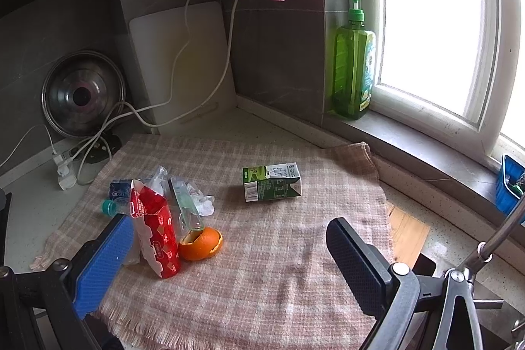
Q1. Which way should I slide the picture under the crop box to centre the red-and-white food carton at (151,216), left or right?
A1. right

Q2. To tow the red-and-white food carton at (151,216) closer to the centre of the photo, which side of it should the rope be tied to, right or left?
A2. right

